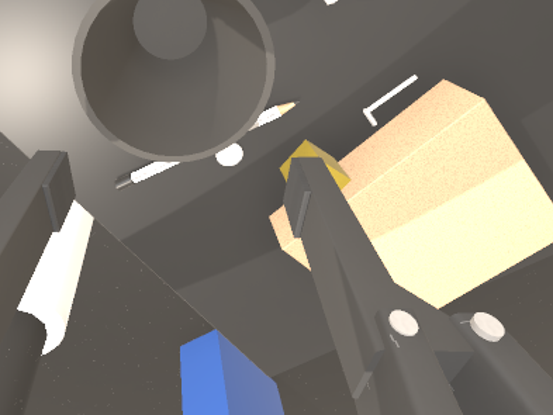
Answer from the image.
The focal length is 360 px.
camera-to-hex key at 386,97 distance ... 267 millimeters
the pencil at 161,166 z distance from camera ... 245 millimeters
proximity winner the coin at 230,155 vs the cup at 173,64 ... The cup
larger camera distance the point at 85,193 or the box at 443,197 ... The box at 443,197
